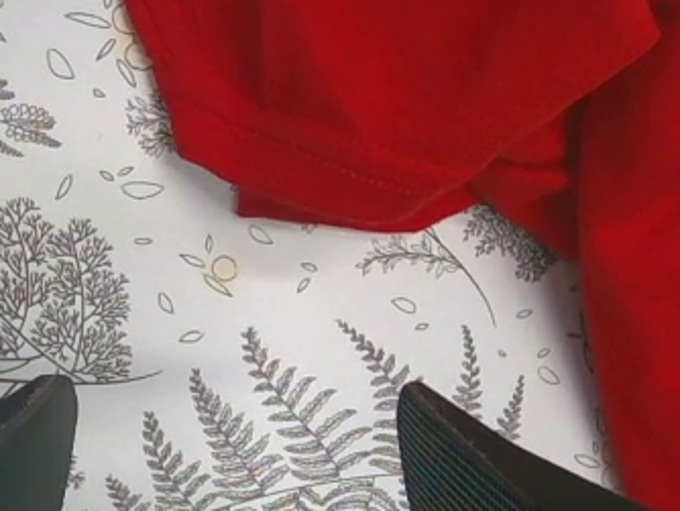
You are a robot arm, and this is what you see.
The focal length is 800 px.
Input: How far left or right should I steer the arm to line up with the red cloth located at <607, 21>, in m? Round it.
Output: Looks like 0.08 meters right.
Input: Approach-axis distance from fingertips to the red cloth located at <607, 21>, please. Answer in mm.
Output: Looks like 72 millimeters.
